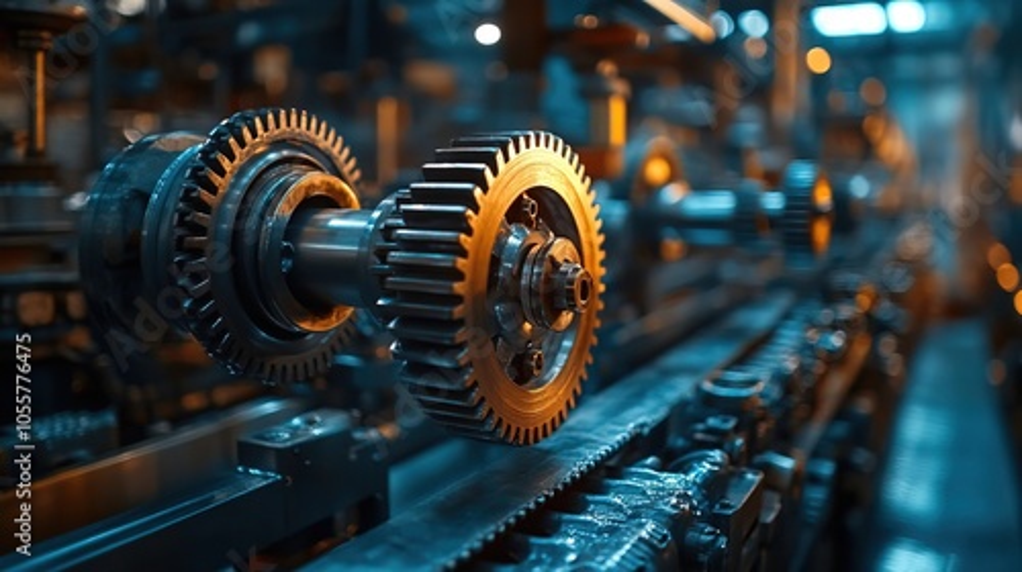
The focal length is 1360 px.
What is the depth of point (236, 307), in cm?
100.7
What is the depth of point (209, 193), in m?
0.991
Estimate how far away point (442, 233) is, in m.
0.885
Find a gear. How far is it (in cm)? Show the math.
Position in the image: (497, 284)
Edge pixels: (489, 436), (501, 133)
Span in pixels = √((501 - 489)² + (436 - 133)²) = 303 px
True span ≈ 20.9 cm
Depth = focal length · true span / span in pixels = 1360 · 20.9 / 303 = 93.8 cm
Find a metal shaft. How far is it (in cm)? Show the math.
Position in the image: (332, 256)
Edge pixels: (326, 211), (336, 305)
Span in pixels = √((336 - 326)² + (305 - 211)²) = 95 px
True span ≈ 7.0 cm
Depth = focal length · true span / span in pixels = 1360 · 7.0 / 95 = 100.2 cm
